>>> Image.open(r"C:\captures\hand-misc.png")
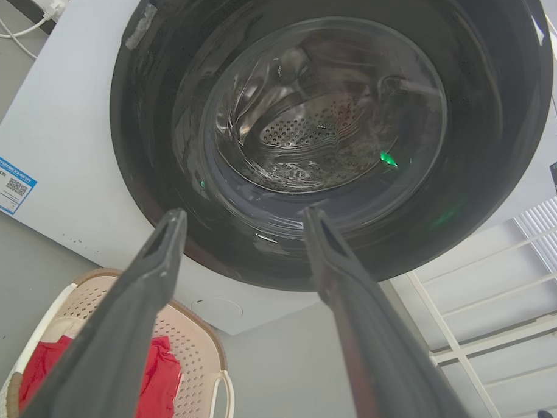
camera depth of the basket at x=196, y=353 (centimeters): 55
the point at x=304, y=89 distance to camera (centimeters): 39
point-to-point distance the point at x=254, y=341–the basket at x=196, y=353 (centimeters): 31
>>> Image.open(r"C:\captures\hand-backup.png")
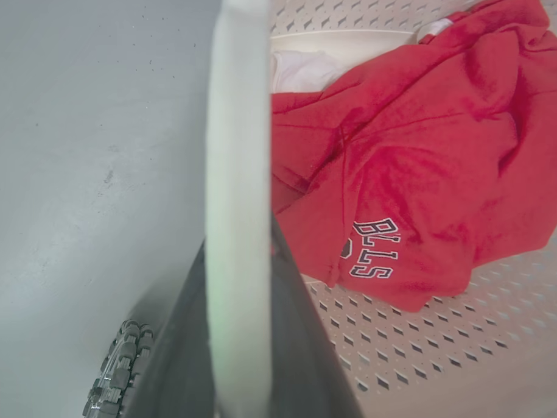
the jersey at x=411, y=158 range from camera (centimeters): 22
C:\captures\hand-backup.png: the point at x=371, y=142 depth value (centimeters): 22
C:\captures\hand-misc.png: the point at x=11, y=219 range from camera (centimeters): 50
